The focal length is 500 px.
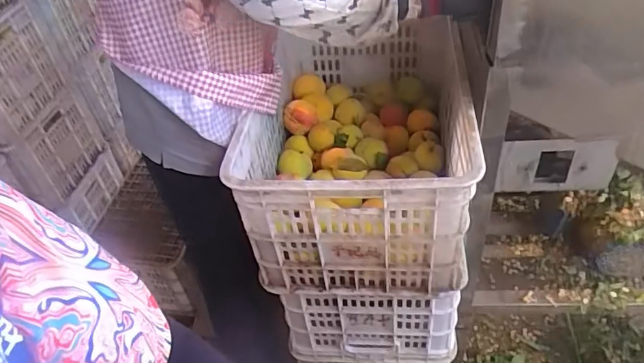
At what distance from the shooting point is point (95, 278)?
28.5 centimetres

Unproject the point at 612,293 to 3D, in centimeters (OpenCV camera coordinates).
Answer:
(61.5, 23.8, 106.0)

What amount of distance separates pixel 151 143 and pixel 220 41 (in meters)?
0.207

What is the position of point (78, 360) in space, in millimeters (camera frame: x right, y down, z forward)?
(-131, 97, 270)

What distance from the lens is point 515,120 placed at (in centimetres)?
124.2

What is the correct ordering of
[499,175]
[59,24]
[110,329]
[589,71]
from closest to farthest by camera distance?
1. [110,329]
2. [589,71]
3. [499,175]
4. [59,24]

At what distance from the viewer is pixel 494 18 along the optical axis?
2.558 feet

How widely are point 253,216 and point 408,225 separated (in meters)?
0.222

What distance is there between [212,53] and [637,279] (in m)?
1.079

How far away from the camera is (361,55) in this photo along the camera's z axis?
3.580 feet

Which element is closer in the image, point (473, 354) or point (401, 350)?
point (401, 350)

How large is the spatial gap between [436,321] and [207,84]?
0.584 meters

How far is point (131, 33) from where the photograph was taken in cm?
72.1

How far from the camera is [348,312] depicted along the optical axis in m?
0.930

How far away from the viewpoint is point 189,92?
2.259ft

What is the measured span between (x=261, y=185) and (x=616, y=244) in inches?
30.63

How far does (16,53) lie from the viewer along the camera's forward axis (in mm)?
1387

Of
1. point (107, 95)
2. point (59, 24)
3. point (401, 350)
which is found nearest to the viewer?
point (401, 350)

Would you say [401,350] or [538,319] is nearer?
[401,350]

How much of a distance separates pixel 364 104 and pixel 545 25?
0.394 m

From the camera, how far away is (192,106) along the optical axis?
2.290ft

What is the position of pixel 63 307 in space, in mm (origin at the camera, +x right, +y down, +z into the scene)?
(-134, 65, 259)

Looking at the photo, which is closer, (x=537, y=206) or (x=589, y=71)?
(x=589, y=71)
